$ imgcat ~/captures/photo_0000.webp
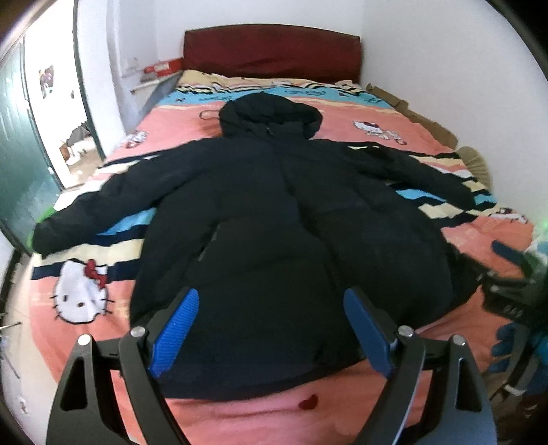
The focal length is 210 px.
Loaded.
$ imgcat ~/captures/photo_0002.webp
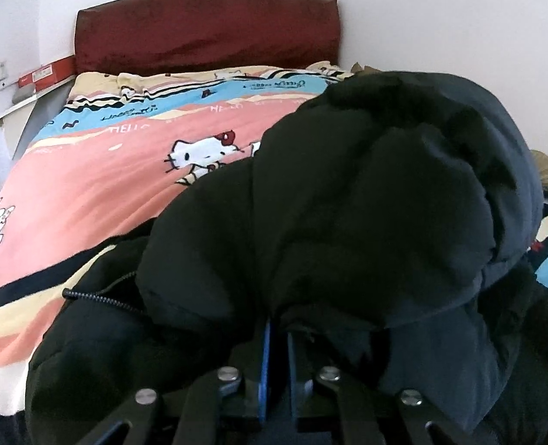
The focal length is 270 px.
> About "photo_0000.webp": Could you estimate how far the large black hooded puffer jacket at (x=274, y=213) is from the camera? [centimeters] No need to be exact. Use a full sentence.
The z-distance from the camera to the large black hooded puffer jacket at (x=274, y=213) is 33 centimeters.
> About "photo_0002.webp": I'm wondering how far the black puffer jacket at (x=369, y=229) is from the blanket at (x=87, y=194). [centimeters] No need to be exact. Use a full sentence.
The distance of the blanket at (x=87, y=194) from the black puffer jacket at (x=369, y=229) is about 40 centimeters.
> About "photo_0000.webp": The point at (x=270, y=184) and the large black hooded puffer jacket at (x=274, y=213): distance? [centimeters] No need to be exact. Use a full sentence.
Between the point at (x=270, y=184) and the large black hooded puffer jacket at (x=274, y=213), the distance is 11 centimeters.
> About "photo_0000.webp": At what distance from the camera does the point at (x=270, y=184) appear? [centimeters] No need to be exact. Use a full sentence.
The range from the camera to the point at (x=270, y=184) is 42 centimeters.
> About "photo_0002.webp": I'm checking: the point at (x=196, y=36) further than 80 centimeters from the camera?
yes
